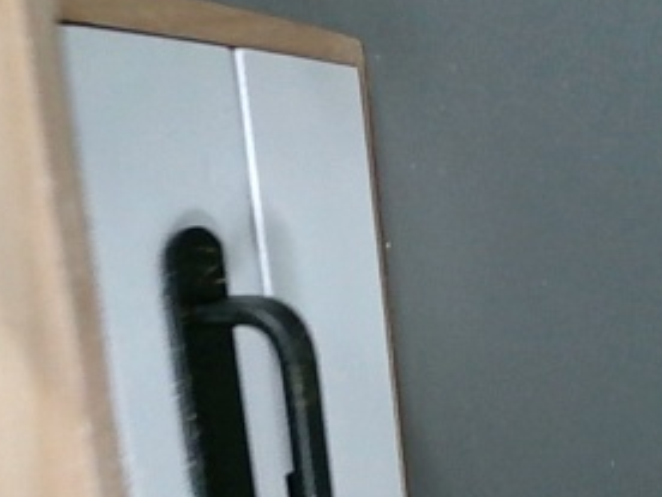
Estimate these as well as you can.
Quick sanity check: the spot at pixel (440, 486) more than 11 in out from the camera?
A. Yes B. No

A

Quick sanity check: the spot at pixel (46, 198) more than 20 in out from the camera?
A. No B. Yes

A

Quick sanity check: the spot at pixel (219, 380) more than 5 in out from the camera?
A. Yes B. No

A

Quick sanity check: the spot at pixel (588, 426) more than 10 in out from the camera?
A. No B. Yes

B

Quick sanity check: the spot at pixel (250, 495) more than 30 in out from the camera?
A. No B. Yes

A

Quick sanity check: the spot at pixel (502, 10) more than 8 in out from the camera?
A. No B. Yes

B

